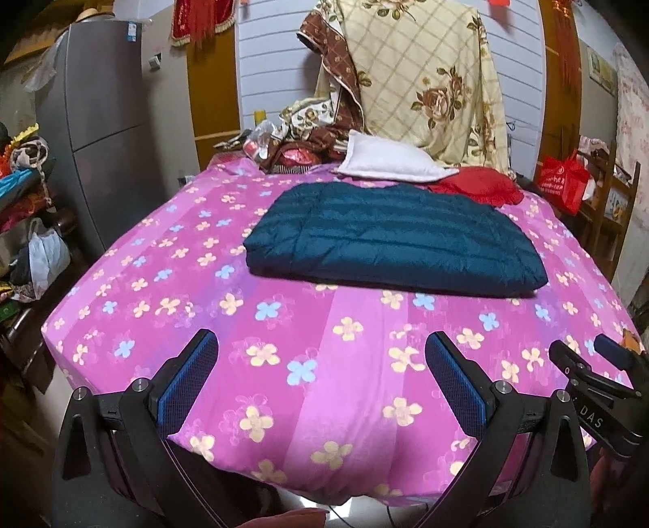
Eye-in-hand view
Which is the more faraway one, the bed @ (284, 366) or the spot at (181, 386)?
the bed @ (284, 366)
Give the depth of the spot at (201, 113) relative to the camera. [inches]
46.3 inches
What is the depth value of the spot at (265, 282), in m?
0.413 meters
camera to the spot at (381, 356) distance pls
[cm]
29.5 centimeters
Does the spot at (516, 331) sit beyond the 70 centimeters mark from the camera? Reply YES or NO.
NO
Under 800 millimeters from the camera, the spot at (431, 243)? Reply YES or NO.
YES
